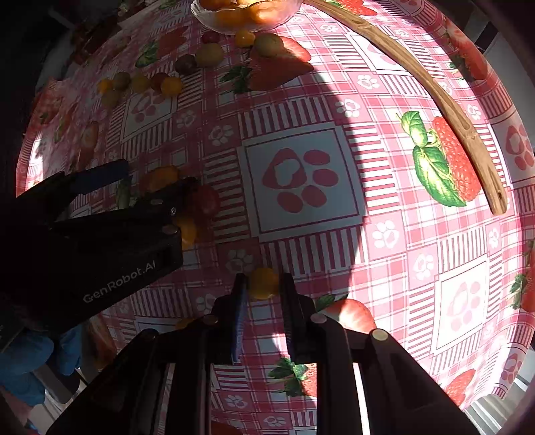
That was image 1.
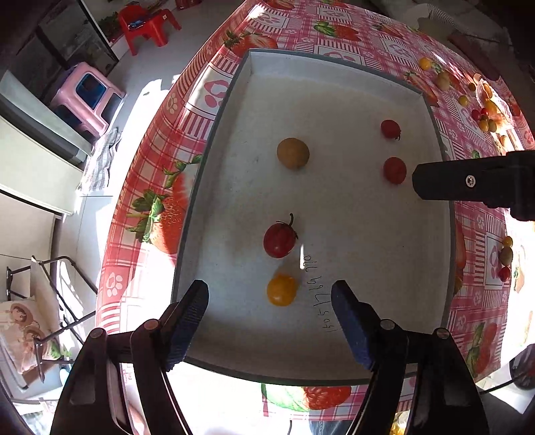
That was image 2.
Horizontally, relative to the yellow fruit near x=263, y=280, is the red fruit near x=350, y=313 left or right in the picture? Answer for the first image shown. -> Right
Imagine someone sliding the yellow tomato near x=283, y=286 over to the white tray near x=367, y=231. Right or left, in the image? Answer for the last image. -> Right
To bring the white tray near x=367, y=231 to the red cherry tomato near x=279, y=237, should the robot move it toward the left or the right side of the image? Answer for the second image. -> Left
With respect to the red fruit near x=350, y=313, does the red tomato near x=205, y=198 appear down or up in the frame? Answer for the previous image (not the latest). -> Up
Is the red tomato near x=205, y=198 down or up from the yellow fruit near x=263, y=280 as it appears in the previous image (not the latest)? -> Up
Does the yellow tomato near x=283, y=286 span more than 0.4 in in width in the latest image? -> Yes
